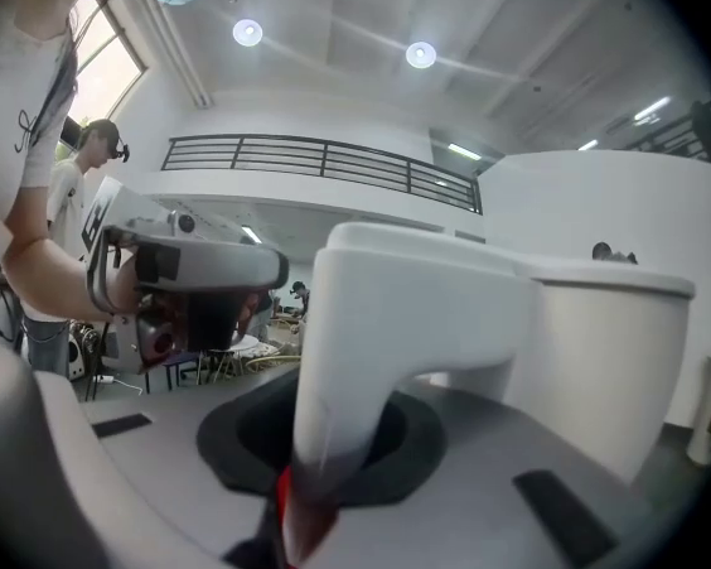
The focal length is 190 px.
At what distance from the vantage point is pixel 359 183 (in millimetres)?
2604

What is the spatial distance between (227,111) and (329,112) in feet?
6.550

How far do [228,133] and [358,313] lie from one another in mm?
4140

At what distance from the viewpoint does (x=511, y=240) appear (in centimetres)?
237.2

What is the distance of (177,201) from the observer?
7.620ft

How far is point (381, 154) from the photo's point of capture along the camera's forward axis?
2.787 metres

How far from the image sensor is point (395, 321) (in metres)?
0.057

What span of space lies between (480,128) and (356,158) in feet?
10.467

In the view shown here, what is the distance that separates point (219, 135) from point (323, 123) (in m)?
1.868

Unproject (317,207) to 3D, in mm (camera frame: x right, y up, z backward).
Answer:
(-550, 1122, -2597)

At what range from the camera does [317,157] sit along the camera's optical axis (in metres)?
2.622

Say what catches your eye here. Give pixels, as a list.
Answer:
- handle (377, 328)

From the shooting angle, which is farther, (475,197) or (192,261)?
(475,197)

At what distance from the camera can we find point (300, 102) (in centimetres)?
253.4

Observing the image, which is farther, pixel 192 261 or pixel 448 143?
pixel 448 143

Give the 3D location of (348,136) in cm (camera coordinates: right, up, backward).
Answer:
(-6.8, 248.9, -270.0)

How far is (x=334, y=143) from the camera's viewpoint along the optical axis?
8.670 ft

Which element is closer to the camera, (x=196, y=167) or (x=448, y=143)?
(x=196, y=167)
